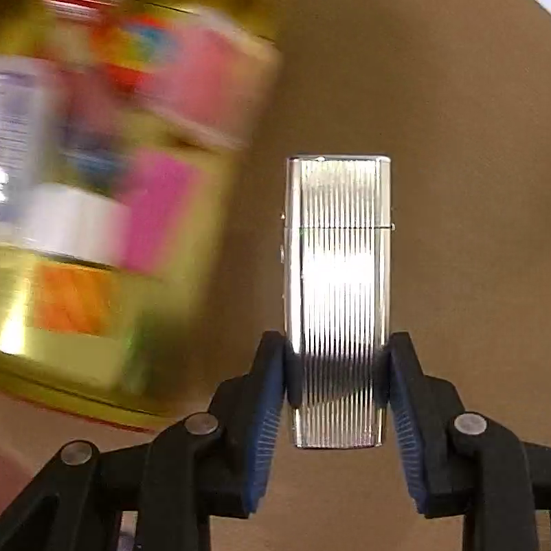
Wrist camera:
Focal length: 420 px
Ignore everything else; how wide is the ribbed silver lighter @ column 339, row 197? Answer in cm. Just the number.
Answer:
2.7
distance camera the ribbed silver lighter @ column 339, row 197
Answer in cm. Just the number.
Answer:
10.9
